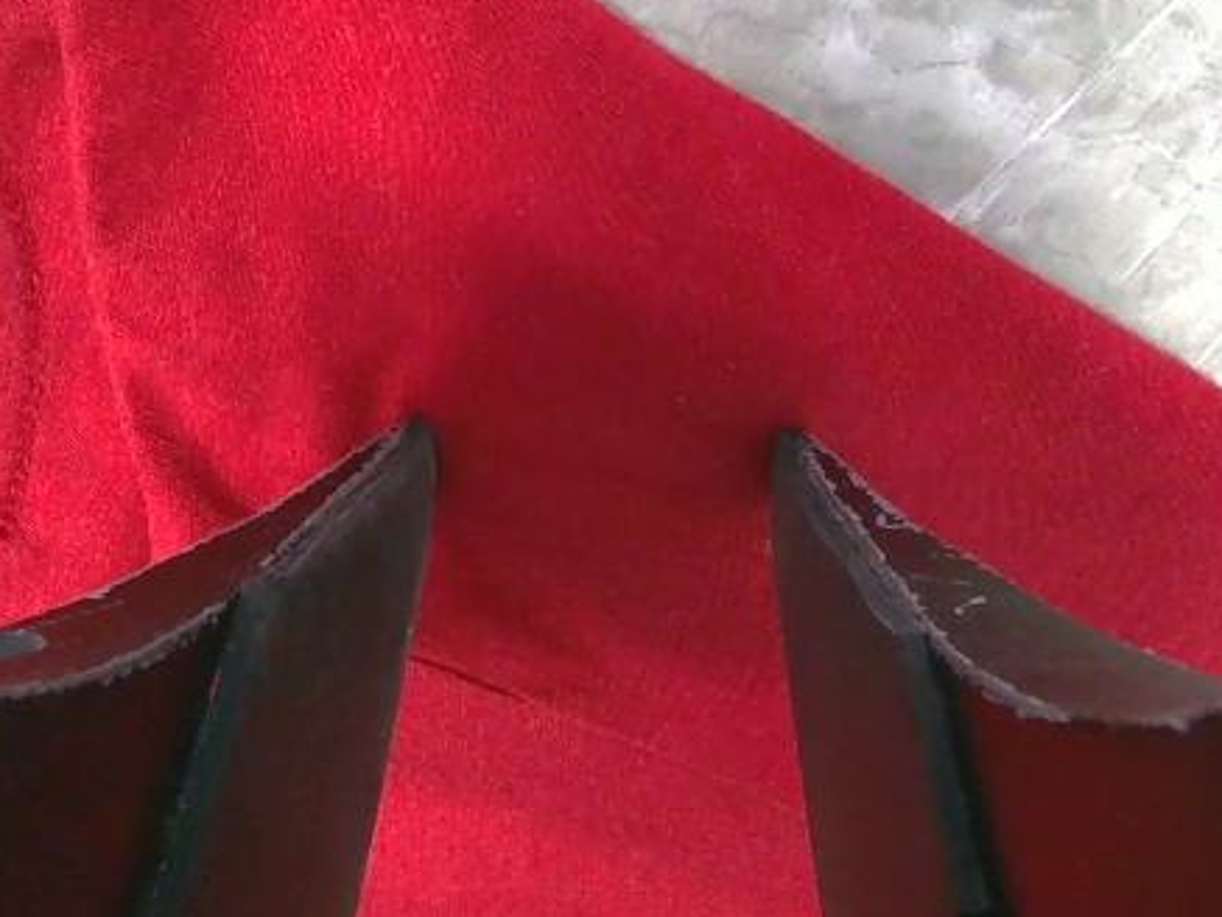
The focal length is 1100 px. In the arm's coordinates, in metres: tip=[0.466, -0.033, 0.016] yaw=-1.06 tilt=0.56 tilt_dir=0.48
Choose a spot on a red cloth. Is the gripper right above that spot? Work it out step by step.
Red cloth: pixel (208, 155)
Spot straight below the gripper: (598, 452)
Error right in the picture ≈ -0.050 m
Error up in the picture ≈ 0.040 m
Picture right, in the arm's axes = (cos(yaw), sin(yaw)) = (cos(-1.06), sin(-1.06)) = (0.489, -0.872)
Picture up, in the arm's axes = (-sin(yaw), cos(yaw)) = (0.872, 0.489)
Move = error right * picture right + error up * picture up = -0.050 * (0.489, -0.872) + 0.040 * (0.872, 0.489) = (0.010, 0.063) m
Target = tip + move = (0.466, -0.033) + (0.010, 0.063) = (0.476, 0.030) m
Distance to move = sqrt(0.010^2 + 0.063^2) = 0.064 m
Lined up (within 0.02 m)? 0.064 >= 0.02, so no
